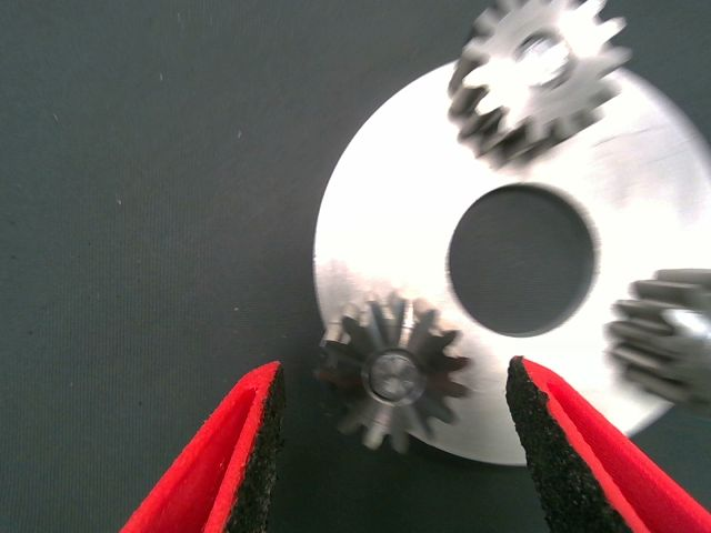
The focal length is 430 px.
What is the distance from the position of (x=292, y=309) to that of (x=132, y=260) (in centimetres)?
5.8

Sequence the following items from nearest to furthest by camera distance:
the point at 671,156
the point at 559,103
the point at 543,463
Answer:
1. the point at 543,463
2. the point at 559,103
3. the point at 671,156

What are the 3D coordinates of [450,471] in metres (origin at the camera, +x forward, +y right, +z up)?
(0.149, 0.032, -0.069)

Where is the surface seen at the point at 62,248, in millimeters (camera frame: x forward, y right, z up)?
(147, -102, 9)

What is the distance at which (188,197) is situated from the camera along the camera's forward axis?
0.479 ft

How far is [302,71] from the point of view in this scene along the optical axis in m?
0.145

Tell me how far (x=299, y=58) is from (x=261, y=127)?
2.7 centimetres

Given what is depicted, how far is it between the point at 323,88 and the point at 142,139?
0.064 meters

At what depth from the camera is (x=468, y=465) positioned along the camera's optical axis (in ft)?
0.489

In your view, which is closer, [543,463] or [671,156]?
[543,463]

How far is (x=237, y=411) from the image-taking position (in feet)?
0.257

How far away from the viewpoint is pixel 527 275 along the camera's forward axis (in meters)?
0.146

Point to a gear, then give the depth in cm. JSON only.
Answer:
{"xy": [391, 379], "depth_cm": 11.1}

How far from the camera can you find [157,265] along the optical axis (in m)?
0.147

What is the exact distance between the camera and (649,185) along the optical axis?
13.8 cm

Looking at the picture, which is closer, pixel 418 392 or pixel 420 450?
pixel 418 392

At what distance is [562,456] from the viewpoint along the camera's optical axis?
7.1 cm

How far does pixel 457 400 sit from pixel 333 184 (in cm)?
8.2
